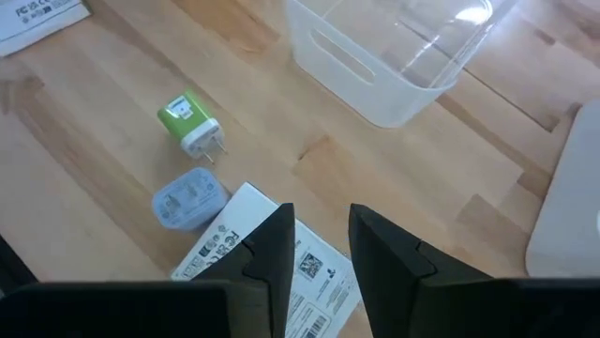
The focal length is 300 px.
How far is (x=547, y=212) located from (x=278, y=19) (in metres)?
0.28

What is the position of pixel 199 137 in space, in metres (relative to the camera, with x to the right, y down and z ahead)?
(-0.070, -0.023, 0.214)

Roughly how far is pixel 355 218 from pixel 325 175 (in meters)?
0.14

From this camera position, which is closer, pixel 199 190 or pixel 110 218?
pixel 199 190

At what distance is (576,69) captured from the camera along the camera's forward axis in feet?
0.90

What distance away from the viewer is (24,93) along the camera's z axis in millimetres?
251

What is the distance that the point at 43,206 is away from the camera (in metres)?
0.23

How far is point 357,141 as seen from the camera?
0.25 meters

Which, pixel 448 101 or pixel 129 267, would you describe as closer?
pixel 129 267

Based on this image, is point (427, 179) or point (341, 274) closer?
point (341, 274)

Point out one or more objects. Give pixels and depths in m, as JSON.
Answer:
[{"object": "green cube", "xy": [190, 120], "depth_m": 0.215}, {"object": "grey-blue cube", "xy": [187, 199], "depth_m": 0.193}, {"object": "flat white packet", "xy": [324, 282], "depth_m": 0.204}]

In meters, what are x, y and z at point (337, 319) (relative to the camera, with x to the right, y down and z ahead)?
(0.026, 0.098, 0.198)

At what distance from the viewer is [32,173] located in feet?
0.77

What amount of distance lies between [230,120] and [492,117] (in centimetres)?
22.4

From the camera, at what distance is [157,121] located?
24.7 centimetres

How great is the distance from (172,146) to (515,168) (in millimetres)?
280

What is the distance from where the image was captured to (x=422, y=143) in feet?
0.82

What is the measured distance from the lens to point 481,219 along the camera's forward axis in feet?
0.78
